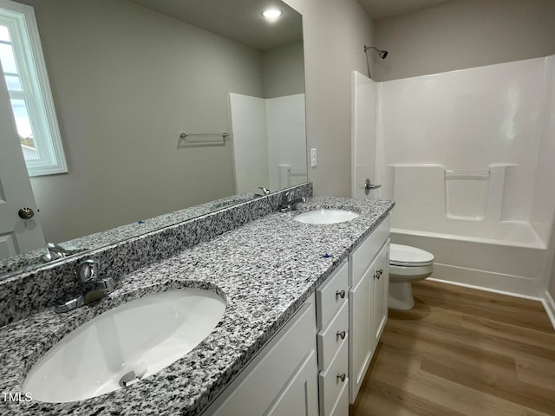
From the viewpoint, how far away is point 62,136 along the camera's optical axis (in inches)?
30.2

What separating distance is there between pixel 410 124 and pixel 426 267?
5.08 ft

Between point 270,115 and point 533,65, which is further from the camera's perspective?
point 533,65

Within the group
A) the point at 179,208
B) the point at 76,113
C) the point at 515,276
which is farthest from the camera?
the point at 515,276

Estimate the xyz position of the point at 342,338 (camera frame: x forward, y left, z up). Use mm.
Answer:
(1101, -244, -493)

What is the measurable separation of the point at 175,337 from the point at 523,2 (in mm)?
3269

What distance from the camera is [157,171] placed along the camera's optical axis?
1031 mm

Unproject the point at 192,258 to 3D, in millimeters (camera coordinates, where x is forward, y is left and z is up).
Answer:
(999, 290, -174)

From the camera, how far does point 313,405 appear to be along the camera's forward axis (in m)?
0.91

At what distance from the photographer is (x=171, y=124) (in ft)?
3.48

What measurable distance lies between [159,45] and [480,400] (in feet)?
6.89

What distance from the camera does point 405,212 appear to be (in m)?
3.05

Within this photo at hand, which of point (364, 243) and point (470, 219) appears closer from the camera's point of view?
point (364, 243)

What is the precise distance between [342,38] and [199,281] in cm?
210

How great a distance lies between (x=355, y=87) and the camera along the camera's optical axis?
238 centimetres

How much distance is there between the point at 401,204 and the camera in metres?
3.05

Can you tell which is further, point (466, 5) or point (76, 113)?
point (466, 5)

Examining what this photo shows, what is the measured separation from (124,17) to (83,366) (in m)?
0.98

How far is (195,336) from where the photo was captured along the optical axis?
31.0 inches

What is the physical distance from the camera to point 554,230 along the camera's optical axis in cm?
205

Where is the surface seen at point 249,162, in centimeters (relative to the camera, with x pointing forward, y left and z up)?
(149, 14, 23)

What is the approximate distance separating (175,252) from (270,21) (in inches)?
49.9

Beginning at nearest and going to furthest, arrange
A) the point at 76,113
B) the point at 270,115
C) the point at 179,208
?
the point at 76,113 → the point at 179,208 → the point at 270,115
